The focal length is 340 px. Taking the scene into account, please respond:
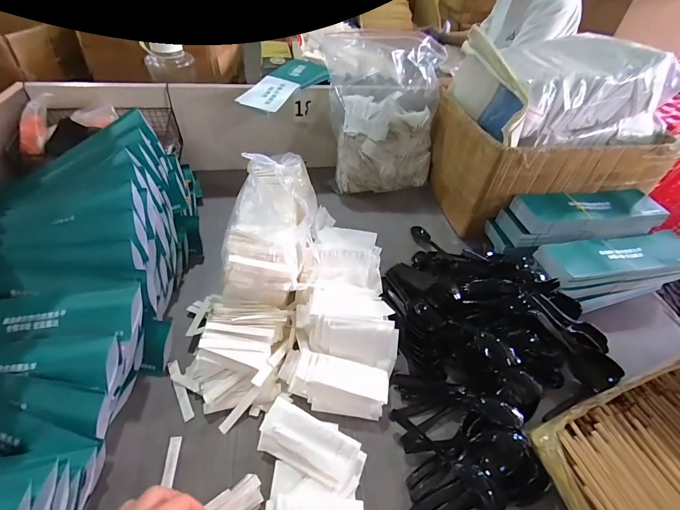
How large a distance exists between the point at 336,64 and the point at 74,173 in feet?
3.181

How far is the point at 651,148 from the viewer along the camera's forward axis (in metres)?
0.640

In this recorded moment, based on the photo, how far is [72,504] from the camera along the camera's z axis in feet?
1.121

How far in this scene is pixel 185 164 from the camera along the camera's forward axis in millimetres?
768

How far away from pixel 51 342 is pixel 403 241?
58.7 centimetres

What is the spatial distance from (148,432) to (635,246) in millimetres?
838

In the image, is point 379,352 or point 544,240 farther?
point 544,240

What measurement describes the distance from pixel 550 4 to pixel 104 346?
54.32 inches

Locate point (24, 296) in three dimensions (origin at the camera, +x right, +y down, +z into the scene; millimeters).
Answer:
(-432, 57, 472)

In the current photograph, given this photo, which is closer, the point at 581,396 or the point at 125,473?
the point at 125,473

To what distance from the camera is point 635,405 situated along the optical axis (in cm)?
44.6

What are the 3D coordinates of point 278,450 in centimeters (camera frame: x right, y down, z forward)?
(-7.6, 24.0, 42.2)

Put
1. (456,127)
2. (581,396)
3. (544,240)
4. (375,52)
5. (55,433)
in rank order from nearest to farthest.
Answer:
(55,433) < (581,396) < (544,240) < (456,127) < (375,52)

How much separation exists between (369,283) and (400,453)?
0.250 meters

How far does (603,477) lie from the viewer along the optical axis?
0.384 m

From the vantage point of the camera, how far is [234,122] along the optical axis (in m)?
0.797

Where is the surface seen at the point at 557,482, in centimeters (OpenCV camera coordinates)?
(25.3, 26.5, 40.0)

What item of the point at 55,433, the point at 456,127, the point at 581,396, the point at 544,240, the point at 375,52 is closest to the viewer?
the point at 55,433

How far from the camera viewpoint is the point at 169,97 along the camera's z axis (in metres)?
0.720

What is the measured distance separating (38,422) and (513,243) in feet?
2.454

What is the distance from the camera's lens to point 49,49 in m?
0.861

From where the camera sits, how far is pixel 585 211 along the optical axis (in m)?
0.639

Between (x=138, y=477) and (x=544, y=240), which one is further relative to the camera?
(x=544, y=240)
